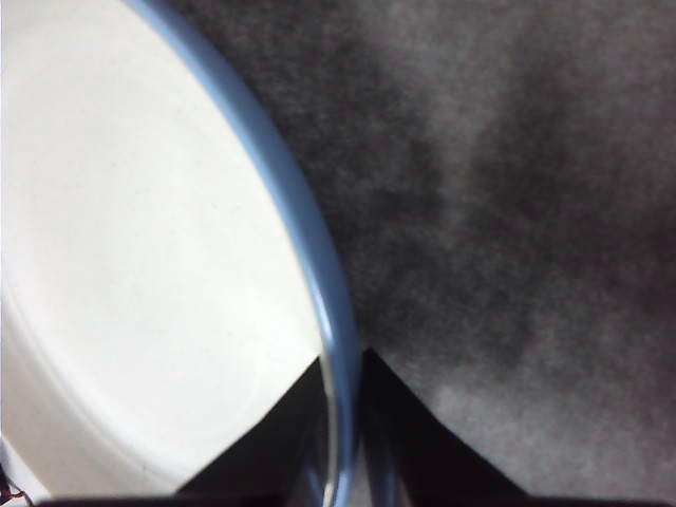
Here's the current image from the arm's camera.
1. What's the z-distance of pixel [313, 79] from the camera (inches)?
4.4 inches
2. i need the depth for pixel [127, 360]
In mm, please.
196 millimetres
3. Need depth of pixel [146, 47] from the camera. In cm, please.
13.1 centimetres
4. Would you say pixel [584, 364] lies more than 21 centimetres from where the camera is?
No
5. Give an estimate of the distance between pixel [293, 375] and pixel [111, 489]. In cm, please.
11.8 centimetres
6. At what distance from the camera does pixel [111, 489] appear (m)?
0.203 metres
